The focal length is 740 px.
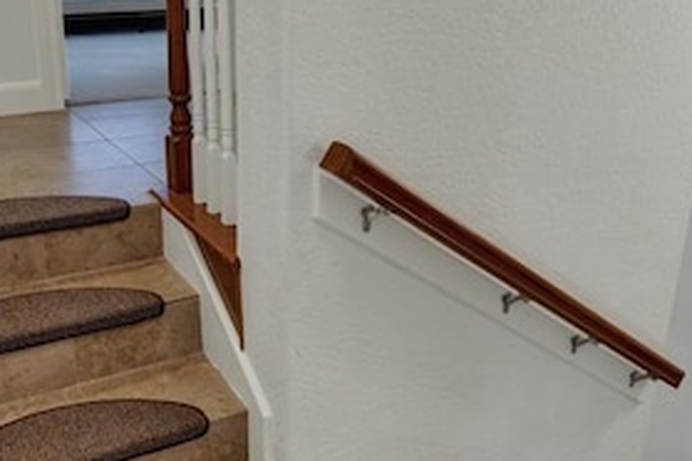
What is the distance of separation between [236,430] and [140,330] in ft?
1.27

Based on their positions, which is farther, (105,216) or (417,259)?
(105,216)

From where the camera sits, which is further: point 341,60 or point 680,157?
point 680,157

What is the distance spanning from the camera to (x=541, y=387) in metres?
2.25

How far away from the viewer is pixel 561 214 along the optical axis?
6.79 ft

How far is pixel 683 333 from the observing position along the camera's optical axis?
381 centimetres

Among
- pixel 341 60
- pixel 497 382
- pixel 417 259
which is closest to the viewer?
pixel 341 60

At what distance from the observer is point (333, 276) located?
1.70 m

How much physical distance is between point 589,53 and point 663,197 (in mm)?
625

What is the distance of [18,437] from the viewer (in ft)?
5.85

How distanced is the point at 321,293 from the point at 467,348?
0.51 m

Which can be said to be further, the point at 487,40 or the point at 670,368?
the point at 670,368

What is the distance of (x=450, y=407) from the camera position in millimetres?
2044

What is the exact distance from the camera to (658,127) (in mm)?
2166

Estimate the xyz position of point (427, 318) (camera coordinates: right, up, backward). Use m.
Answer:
(0.20, -0.22, -1.89)

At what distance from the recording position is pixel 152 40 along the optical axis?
6273 mm

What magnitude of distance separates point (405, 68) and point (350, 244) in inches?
16.2

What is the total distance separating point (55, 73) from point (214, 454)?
2.14 metres

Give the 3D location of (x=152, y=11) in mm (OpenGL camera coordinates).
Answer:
(-1879, 2123, -6888)

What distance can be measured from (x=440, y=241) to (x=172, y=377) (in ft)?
2.87

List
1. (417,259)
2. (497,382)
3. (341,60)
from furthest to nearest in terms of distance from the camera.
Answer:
1. (497,382)
2. (417,259)
3. (341,60)

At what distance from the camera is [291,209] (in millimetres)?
1604

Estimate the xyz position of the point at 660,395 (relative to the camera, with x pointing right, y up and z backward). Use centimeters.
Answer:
(156, -81, -392)
